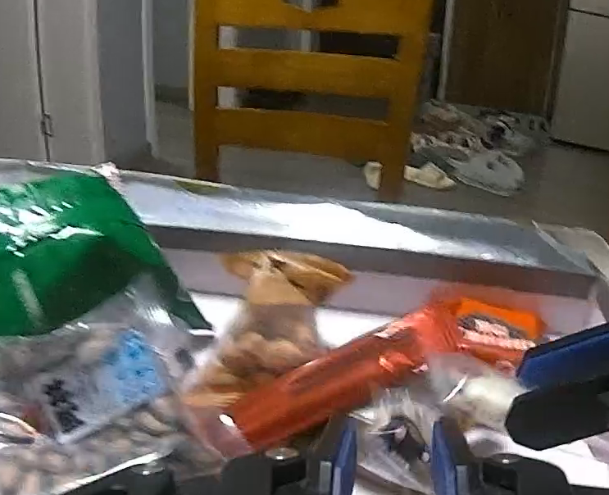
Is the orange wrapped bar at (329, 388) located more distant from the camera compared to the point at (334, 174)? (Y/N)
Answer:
N
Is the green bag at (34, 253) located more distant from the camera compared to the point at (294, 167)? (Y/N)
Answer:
N
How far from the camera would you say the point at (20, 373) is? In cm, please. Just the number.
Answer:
20
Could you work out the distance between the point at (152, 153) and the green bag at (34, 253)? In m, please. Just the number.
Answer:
2.71
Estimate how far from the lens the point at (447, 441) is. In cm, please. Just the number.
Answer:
12
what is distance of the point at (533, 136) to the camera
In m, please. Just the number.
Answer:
3.06
